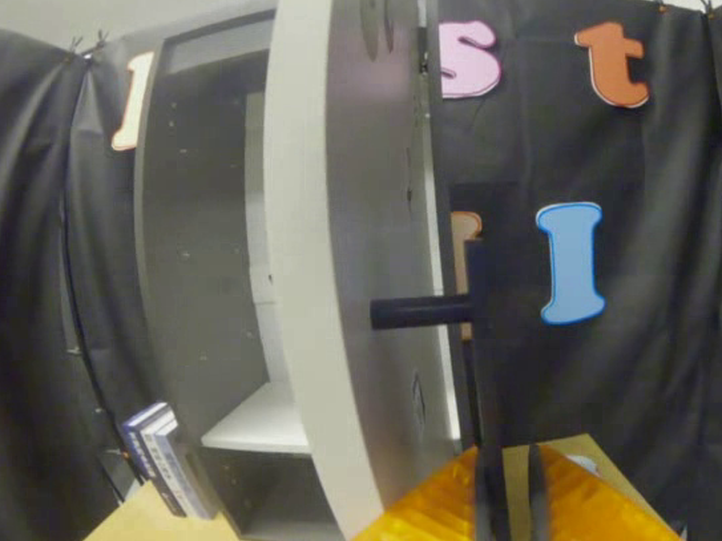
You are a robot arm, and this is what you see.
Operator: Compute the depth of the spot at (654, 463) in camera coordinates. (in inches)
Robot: ~37.3 in
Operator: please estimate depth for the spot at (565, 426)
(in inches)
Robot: ~38.3 in
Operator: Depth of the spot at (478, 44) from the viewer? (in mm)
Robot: ~875 mm
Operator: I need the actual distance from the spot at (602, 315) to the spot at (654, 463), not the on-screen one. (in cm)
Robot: ~59.9 cm
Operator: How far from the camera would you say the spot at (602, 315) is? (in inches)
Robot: ~36.2 in
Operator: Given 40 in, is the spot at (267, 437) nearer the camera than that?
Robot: Yes
